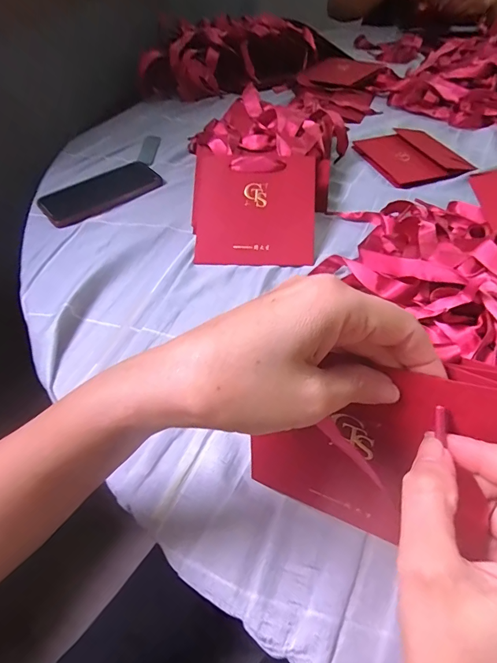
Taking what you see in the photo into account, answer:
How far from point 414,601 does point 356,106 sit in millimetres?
763

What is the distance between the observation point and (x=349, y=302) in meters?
0.144

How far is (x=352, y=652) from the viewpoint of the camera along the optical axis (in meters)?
0.225

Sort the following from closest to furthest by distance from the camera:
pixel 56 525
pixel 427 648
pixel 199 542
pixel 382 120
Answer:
pixel 427 648
pixel 56 525
pixel 199 542
pixel 382 120

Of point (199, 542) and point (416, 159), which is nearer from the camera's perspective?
point (199, 542)

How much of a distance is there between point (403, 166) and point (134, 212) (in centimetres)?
39.7

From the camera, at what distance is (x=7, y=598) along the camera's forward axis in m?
0.825

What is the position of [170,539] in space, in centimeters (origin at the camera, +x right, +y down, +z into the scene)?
(-5.5, 14.6, 26.4)

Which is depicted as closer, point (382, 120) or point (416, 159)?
point (416, 159)

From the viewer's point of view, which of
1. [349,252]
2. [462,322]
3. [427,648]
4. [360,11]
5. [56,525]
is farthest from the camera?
[360,11]

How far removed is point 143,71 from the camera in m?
0.705

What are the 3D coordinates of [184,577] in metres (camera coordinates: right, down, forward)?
(-0.044, 0.167, 0.255)

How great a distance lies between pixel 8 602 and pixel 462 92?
1.367m

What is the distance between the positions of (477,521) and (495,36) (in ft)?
3.106

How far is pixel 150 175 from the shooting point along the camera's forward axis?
55.7cm

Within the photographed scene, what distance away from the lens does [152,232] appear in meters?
0.480

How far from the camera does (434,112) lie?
665mm

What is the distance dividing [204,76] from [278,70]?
17.6cm

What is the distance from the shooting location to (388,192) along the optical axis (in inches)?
20.93

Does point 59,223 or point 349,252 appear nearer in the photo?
point 349,252

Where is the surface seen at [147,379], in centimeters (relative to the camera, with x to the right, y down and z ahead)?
(-3.8, 1.8, 14.1)

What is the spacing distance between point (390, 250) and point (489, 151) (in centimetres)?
37.3

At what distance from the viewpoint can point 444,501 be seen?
5.77 inches
